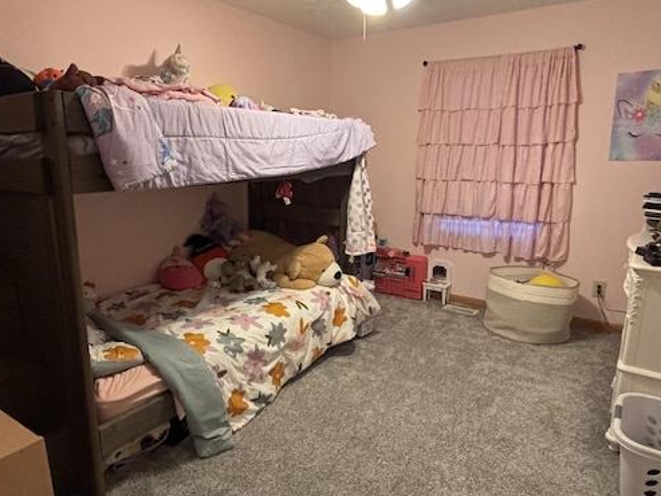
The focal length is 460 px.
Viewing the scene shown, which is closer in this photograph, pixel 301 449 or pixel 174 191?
pixel 301 449

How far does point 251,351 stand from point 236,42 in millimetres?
2208

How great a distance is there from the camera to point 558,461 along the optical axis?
6.25 feet

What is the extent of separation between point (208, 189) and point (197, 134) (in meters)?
1.38

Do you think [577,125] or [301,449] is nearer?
[301,449]

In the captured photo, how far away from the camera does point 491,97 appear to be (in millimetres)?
3447

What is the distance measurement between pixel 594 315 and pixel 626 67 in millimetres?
1690

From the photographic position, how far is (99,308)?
252 centimetres

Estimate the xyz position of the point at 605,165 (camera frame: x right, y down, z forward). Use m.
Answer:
(1.88, -0.56, 3.18)

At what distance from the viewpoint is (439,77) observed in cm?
365

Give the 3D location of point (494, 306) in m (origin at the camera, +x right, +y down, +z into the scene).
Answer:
(1.15, 0.41, 3.26)

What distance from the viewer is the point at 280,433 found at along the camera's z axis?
209 centimetres

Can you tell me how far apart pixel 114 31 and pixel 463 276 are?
2.98 m

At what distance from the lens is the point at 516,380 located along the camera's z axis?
2589 millimetres

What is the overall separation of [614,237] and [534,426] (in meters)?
1.74

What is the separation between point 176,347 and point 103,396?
0.35 meters

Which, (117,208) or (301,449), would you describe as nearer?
(301,449)

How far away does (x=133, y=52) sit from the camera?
104 inches

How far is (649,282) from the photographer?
180 cm

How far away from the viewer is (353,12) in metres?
3.32

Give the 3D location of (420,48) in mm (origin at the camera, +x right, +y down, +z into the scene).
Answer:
(716, -1585, 3725)

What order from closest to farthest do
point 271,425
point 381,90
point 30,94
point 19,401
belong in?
point 30,94 → point 19,401 → point 271,425 → point 381,90

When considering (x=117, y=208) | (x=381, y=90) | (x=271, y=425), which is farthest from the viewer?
(x=381, y=90)
